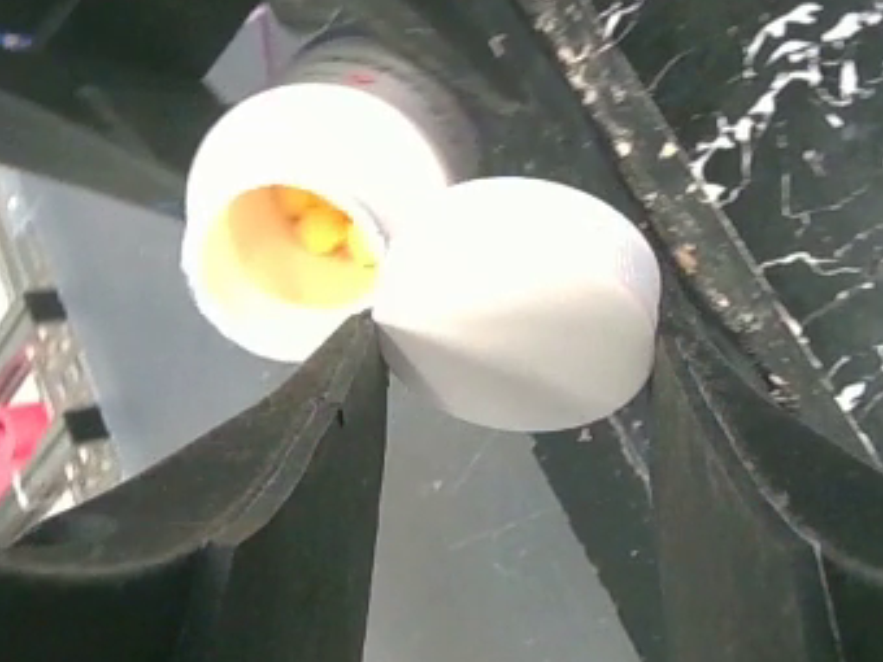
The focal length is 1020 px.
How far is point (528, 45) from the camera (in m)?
0.508
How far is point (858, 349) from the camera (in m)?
0.398
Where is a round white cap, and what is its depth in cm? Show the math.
Position in the image: (520, 292)
Edge pixels: (375, 305), (658, 305)
Span in the image = 658 - 375 = 283 px
Physical span ≈ 3.8 cm
Distance = focal length · physical span / span in the image = 1020 · 3.8 / 283 = 13.7 cm
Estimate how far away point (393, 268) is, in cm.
13.4
